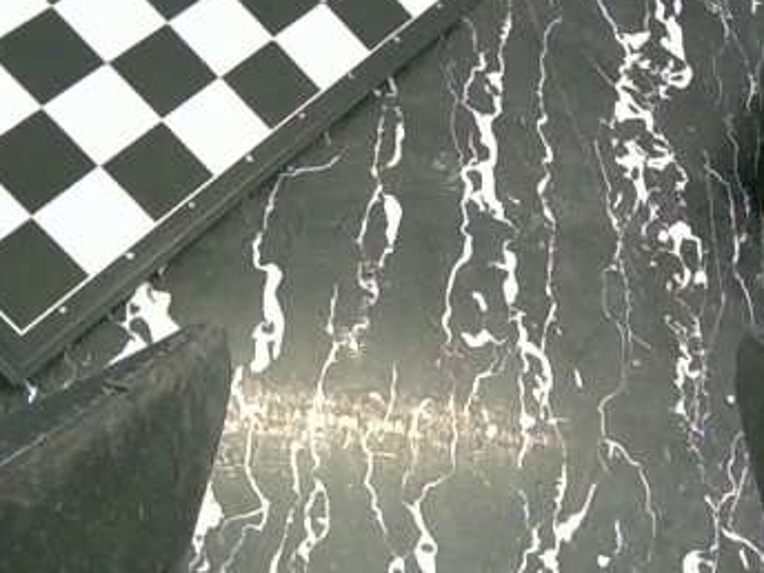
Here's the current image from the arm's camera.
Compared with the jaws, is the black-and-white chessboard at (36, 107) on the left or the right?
left
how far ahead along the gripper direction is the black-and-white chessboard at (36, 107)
8.1 inches
